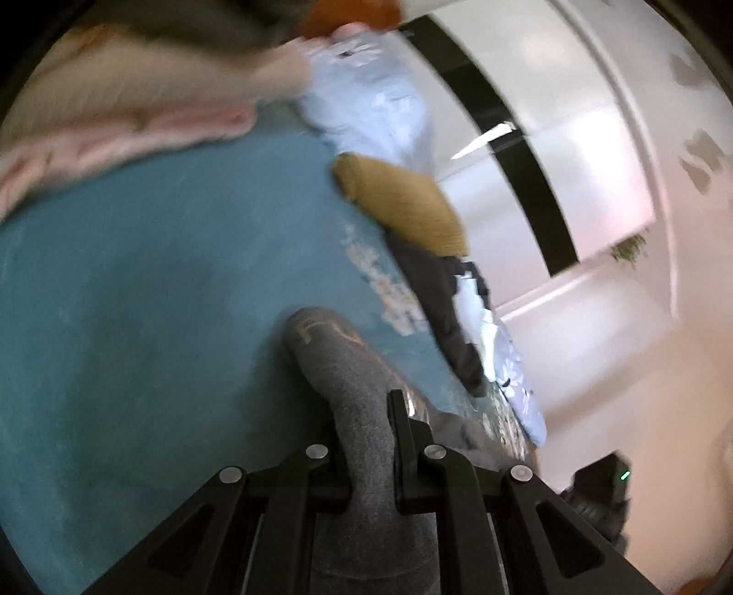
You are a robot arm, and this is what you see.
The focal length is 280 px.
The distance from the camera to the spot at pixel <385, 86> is 0.701 m.
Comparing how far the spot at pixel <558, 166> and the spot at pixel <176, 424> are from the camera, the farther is the spot at pixel <558, 166>.
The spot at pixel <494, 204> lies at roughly 1.601 m from the camera.
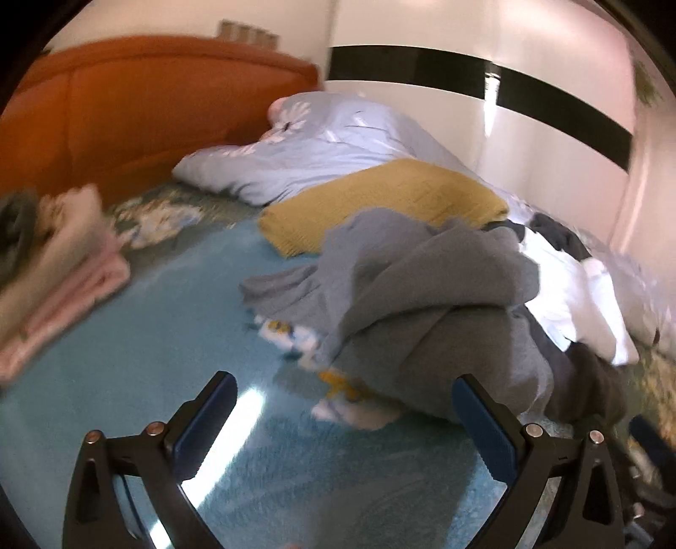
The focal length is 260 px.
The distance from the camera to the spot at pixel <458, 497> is 0.117 m.
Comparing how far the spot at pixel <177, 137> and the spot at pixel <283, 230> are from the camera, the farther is the spot at pixel <177, 137>.
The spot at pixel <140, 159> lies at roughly 0.533 m from the camera.
